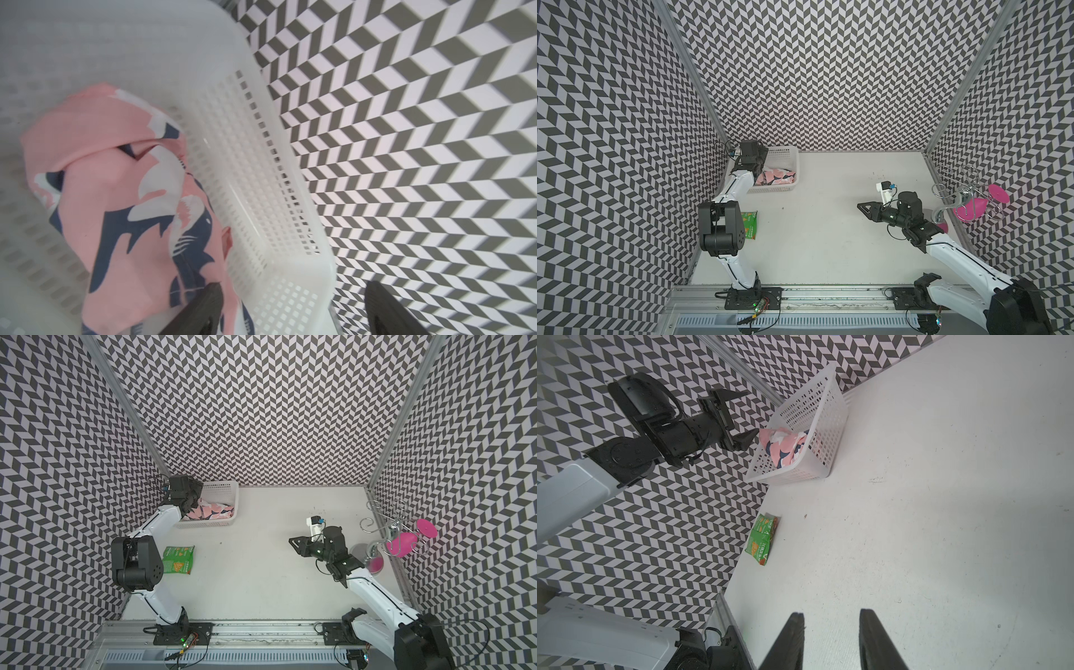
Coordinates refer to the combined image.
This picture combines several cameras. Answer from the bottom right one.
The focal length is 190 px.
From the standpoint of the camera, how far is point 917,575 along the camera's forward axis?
9.03 inches

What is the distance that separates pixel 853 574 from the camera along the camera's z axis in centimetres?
29.4

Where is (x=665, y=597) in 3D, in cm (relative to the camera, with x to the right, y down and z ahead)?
(-47.6, 28.1, 61.9)

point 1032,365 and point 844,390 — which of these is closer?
point 1032,365

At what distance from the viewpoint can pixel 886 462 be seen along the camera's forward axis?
0.332 metres

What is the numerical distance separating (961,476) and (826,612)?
263 millimetres

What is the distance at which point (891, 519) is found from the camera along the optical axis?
28.2cm

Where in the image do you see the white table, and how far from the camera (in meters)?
(943, 509), 0.237 meters

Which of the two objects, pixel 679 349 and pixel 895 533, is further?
pixel 679 349

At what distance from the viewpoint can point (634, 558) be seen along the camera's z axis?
0.558 m

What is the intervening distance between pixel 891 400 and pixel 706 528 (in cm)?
66.6

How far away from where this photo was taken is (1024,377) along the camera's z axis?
23.3 cm

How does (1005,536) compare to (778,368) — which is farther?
(778,368)

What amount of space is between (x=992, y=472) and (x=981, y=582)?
11.8 centimetres

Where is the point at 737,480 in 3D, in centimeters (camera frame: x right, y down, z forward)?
(-27.8, -9.2, 72.1)

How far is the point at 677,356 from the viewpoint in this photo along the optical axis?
1.832 ft

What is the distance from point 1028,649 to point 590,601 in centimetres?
86.6

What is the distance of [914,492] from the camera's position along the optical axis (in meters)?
0.274
